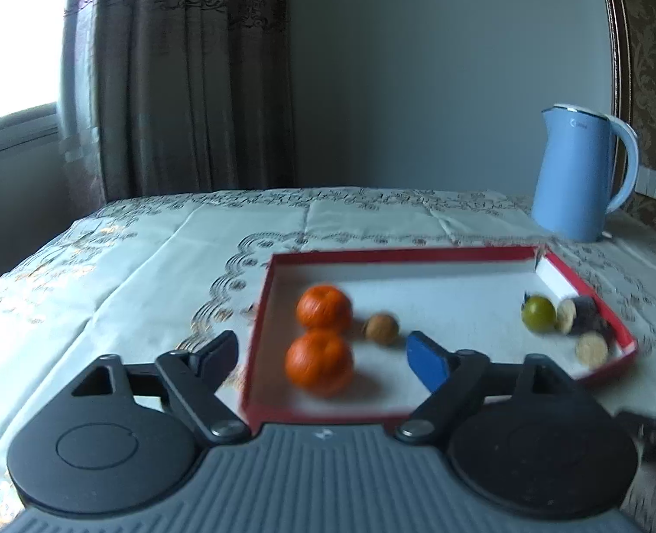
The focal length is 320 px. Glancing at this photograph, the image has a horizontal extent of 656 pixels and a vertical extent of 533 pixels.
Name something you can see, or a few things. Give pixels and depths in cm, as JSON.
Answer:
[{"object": "blue electric kettle", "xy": [579, 173], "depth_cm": 40.3}, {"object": "brown longan", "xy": [381, 328], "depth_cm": 23.8}, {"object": "red box", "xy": [475, 253], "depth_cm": 33.2}, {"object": "green fruit", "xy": [539, 313], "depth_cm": 24.1}]

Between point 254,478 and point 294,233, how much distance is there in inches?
16.23

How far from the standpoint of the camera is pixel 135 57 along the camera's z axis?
22.12 inches

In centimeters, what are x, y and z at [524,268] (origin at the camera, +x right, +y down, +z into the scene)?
(23.6, 0.3, 33.7)

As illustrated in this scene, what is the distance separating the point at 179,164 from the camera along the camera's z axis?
2.650ft

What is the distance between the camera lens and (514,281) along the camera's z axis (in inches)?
12.74

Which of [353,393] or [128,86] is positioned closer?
[353,393]

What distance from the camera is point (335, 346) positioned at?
0.200 metres

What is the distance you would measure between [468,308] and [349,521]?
0.282 meters

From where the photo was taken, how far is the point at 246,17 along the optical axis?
903 millimetres

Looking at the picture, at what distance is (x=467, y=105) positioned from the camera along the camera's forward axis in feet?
3.211

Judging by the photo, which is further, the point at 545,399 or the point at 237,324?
the point at 237,324

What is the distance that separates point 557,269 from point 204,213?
0.528 metres

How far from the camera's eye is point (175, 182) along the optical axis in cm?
80.8

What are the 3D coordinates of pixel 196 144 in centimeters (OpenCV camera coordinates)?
(-38.6, -35.6, 84.3)

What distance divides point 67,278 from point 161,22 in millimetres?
730

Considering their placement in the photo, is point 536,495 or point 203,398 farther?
point 203,398

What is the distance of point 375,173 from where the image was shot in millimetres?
1228
